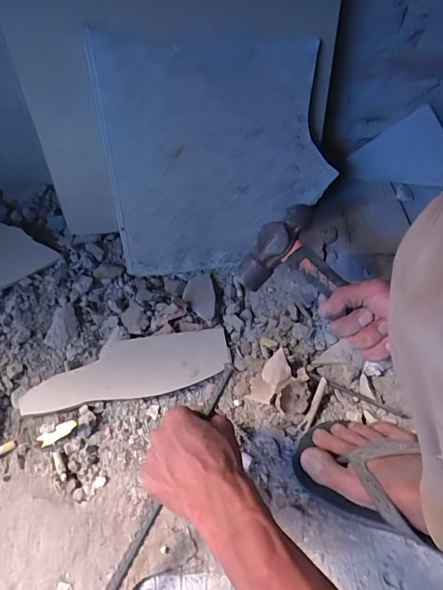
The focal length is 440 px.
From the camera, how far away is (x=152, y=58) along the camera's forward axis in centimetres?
50.6

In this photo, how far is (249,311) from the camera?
64.9 cm

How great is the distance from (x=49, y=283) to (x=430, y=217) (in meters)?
0.57

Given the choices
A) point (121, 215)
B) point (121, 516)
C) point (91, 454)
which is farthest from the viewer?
point (121, 215)

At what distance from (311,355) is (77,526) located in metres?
0.36

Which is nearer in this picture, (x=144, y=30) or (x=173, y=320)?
(x=144, y=30)

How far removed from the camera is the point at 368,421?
545 millimetres

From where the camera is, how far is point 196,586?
450mm

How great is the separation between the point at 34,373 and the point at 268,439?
0.32 m

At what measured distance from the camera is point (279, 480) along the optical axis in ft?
1.70

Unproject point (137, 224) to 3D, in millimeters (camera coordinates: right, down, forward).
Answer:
(-122, -102, 636)

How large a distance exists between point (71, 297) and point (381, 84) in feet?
1.80

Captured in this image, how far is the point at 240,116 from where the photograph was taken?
1.904ft

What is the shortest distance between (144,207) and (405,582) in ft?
1.80

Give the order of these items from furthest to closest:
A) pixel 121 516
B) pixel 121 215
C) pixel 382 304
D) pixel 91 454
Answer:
pixel 121 215
pixel 91 454
pixel 121 516
pixel 382 304

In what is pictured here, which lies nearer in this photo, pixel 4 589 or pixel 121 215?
pixel 4 589

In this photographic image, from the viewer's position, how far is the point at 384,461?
483 mm

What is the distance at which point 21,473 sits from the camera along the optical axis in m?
0.52

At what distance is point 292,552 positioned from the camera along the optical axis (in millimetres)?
313

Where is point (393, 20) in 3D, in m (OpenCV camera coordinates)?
(0.225, -0.359, 0.569)

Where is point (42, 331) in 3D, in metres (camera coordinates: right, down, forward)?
(-0.253, 0.052, 0.617)

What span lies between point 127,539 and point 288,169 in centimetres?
50.8

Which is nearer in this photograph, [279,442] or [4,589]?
[4,589]
